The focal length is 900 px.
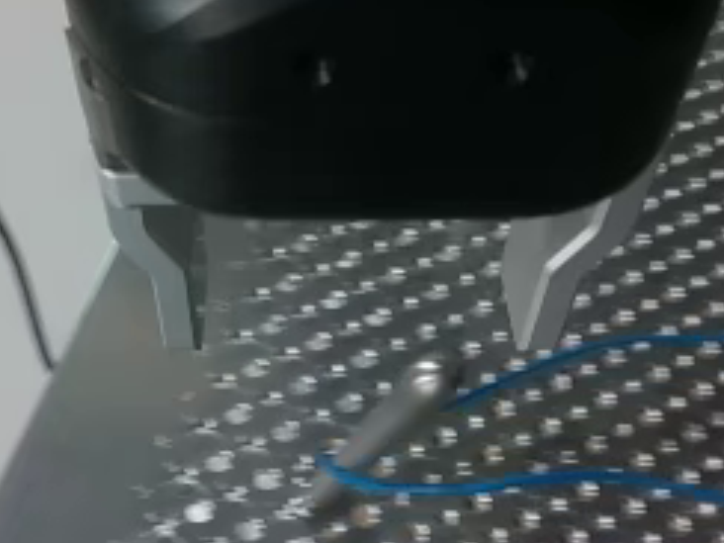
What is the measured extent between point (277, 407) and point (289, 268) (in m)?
0.061

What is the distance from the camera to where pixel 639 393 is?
0.391 metres

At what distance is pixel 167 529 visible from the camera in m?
0.325

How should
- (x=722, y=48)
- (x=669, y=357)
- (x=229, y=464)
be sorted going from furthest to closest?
(x=722, y=48) > (x=669, y=357) > (x=229, y=464)

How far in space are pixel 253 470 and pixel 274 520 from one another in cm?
2.0

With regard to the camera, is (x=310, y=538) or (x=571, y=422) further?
(x=571, y=422)

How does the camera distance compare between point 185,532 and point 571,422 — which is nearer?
point 185,532

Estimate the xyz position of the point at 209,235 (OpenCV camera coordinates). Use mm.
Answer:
(-64, -15, 376)

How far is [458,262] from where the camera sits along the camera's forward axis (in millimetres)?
397

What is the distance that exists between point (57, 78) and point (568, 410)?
262 millimetres

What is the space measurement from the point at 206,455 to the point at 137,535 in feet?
0.126

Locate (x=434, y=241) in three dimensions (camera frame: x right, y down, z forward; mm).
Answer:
(32, -13, 399)

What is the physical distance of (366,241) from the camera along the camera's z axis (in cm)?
39.1

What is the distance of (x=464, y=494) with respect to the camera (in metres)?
0.353

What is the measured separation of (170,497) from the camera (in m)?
0.330

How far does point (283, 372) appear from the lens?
359 millimetres

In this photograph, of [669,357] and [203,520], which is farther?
[669,357]

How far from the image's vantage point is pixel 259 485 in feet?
1.113

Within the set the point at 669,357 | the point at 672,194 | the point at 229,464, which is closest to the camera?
the point at 229,464

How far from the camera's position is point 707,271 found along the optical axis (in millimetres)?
423

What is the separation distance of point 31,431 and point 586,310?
0.776 ft

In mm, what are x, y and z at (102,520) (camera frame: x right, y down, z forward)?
(-95, 91, 321)

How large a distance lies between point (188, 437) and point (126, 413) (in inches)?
1.01
